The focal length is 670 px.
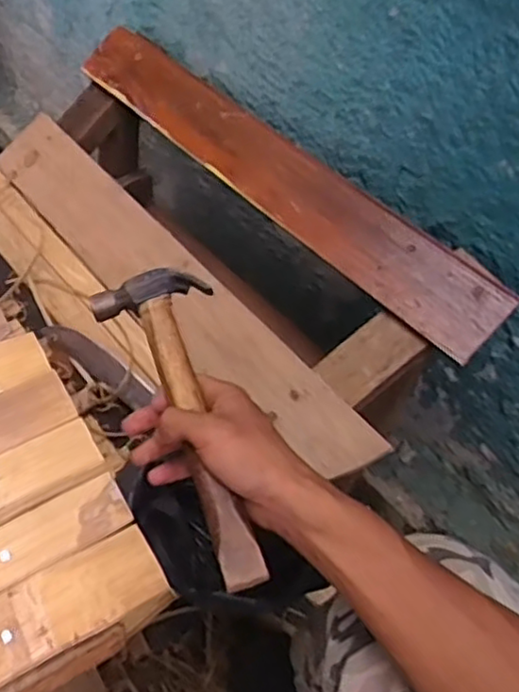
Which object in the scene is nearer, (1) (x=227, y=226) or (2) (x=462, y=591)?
(2) (x=462, y=591)

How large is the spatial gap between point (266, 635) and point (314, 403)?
1.300 feet

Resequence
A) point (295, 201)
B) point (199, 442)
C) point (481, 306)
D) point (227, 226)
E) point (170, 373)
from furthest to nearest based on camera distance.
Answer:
point (227, 226) → point (295, 201) → point (481, 306) → point (170, 373) → point (199, 442)

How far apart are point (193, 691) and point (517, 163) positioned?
73.8 centimetres

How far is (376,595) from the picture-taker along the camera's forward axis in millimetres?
445

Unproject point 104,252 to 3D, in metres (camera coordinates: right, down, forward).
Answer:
(-0.195, -0.118, 0.807)

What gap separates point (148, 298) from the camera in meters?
0.53

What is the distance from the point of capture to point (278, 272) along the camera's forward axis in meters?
1.06

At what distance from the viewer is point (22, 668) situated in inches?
10.04

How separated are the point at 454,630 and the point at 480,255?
442mm

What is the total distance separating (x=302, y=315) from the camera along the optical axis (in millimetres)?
1084

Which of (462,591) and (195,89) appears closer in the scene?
(462,591)

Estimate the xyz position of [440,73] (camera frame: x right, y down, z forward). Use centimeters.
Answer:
(17.3, -26.7, 65.1)

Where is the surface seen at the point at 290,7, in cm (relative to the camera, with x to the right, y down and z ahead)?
(3.4, -38.5, 73.1)

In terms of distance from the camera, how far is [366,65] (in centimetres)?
70.6

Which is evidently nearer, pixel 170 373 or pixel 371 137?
pixel 170 373

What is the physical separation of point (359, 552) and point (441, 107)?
0.45m

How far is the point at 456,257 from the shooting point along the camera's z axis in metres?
0.72

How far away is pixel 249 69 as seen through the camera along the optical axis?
2.716 ft

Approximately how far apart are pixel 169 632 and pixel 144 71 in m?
0.76

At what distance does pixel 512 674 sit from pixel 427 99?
1.661 feet

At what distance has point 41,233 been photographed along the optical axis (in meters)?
0.83

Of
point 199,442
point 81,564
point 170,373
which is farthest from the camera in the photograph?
point 170,373
